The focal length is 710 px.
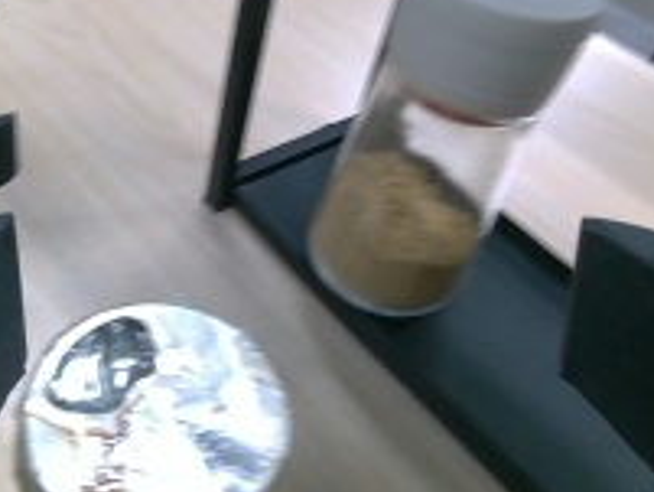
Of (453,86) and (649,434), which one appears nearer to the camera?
(649,434)

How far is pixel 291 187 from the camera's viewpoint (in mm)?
442

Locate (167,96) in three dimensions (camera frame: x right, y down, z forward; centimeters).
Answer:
(-11.4, -10.7, 49.3)

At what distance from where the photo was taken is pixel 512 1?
27.9cm

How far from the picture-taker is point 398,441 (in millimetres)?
351

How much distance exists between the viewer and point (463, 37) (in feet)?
0.93

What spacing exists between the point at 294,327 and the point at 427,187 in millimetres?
107

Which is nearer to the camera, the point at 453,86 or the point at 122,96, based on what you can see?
the point at 453,86

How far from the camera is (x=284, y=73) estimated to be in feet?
1.80

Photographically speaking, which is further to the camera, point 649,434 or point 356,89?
point 356,89

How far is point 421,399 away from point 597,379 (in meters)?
0.27

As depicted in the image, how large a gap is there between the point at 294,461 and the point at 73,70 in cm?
32.0

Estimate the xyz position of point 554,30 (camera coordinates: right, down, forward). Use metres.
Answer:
(0.086, -0.082, 0.280)

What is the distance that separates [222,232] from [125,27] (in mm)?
228

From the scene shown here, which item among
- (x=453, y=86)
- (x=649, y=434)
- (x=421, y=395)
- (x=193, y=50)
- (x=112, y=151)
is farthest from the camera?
(x=193, y=50)

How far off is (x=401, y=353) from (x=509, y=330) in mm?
73

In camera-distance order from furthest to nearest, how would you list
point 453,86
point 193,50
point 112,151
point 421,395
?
point 193,50, point 112,151, point 421,395, point 453,86

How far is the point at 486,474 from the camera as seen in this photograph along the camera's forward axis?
0.35 meters

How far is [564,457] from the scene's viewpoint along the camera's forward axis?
356mm

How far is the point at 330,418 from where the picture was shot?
35.1 centimetres

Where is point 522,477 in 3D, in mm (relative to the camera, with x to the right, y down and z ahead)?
(87, 105, 343)

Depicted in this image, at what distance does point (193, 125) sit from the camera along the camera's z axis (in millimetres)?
479

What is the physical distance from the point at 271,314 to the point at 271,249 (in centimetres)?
4.7
